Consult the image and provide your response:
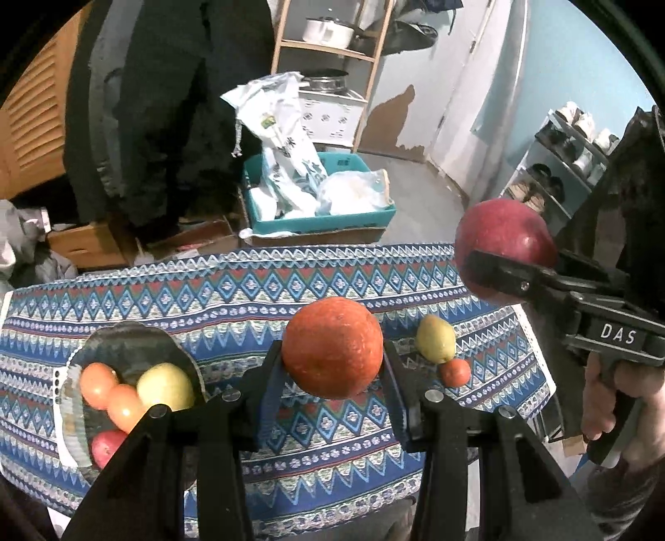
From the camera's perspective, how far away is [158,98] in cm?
29.1

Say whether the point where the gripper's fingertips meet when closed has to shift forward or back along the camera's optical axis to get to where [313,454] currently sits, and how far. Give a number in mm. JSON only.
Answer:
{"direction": "forward", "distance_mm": 119}

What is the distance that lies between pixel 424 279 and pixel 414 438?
445 mm

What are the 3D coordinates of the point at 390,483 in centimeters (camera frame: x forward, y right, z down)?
(23.2, 7.2, 24.8)

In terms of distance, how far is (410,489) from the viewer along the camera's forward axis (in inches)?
8.85

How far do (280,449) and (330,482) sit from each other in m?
0.071

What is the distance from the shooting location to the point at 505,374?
379 mm

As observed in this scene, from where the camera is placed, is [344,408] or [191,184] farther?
[191,184]

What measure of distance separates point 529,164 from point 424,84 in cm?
89.5

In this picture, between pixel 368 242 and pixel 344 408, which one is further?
pixel 368 242

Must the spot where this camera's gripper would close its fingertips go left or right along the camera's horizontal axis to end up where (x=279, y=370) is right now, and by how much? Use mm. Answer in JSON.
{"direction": "left", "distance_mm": 21}

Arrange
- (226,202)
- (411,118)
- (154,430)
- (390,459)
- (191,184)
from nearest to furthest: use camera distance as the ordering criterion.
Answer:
(154,430) < (390,459) < (191,184) < (226,202) < (411,118)

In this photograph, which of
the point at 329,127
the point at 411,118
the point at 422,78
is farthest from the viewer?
the point at 411,118

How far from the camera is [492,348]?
41.3 cm

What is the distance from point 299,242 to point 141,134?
41.7 centimetres

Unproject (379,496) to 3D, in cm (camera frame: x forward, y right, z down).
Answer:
(21.8, 5.8, 25.6)

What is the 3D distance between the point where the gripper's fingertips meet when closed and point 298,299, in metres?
0.256

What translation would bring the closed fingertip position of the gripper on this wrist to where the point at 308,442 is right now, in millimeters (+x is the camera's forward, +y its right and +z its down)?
(122, -26, 153)

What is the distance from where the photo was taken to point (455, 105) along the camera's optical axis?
1.334m

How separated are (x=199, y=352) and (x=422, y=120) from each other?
6.185ft

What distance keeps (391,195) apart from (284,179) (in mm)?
953

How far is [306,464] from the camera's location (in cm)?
23.3

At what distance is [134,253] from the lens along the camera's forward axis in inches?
28.19

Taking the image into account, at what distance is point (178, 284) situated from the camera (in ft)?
1.126

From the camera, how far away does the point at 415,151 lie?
1691 millimetres

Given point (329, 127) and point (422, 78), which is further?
point (422, 78)

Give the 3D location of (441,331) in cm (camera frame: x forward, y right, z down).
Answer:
(35.2, 16.5, 7.6)
